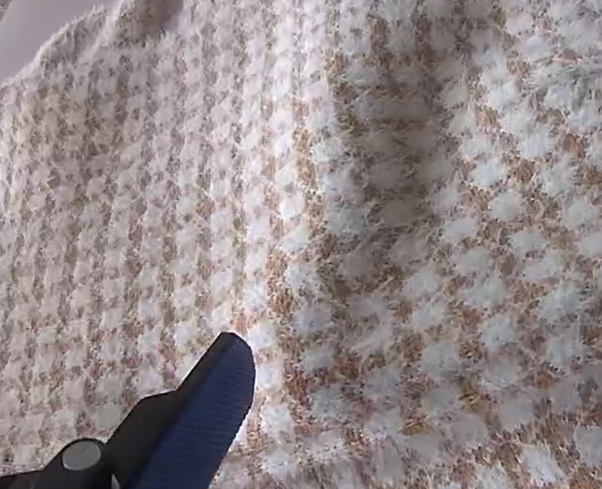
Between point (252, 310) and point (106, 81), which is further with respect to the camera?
point (106, 81)

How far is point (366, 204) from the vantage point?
0.139m

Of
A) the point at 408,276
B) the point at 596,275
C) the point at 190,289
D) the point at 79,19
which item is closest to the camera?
the point at 596,275

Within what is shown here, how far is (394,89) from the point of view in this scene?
0.488 feet

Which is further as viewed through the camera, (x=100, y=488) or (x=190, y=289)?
(x=190, y=289)

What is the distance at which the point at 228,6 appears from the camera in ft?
0.672

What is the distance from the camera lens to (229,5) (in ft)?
0.694

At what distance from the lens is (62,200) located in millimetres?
194

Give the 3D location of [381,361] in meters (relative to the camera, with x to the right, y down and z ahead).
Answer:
(0.017, 0.026, 0.123)

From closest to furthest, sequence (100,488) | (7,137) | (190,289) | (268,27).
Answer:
(100,488) → (190,289) → (268,27) → (7,137)

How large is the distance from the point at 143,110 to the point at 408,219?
4.51 inches

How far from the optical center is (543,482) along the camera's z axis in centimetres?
10.6

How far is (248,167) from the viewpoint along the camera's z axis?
16.3cm

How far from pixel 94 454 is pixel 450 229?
3.59 inches

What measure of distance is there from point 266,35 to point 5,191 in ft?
0.395

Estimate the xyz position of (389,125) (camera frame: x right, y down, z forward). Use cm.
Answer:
(2.2, -3.1, 14.5)

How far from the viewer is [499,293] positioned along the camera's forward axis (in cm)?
11.7

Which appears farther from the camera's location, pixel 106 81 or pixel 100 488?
pixel 106 81

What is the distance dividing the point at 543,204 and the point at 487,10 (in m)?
0.068

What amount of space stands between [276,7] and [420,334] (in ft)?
0.415

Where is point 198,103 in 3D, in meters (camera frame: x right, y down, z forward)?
(-0.036, -0.046, 0.189)

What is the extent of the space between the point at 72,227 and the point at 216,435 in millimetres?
111

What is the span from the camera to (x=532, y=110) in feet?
0.434
